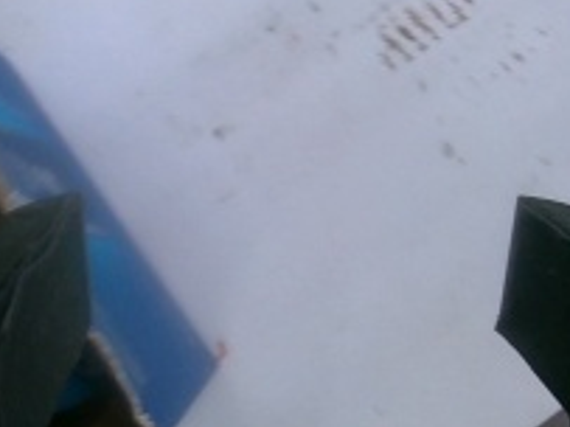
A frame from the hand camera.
How much distance separates the camera from the point at column 248, row 231?
Answer: Depth: 38.3 centimetres.
Tell me how far it is between the point at column 195, row 226 and the point at column 108, row 18.
Answer: Around 15.0 centimetres, point to point.
what is distance of the point at column 318, row 66 to the camera
Answer: Looks like 39.1 centimetres.
How far away does the point at column 436, row 23 sit from the point where this was shot?
Answer: Somewhere near 39.4 centimetres.
Work out how far the point at column 195, row 226 is from the camera's viewpoint.
Answer: Roughly 38.3 centimetres from the viewpoint.
Give me the depth of the point at column 400, row 360.
Answer: 38.0 centimetres or so.
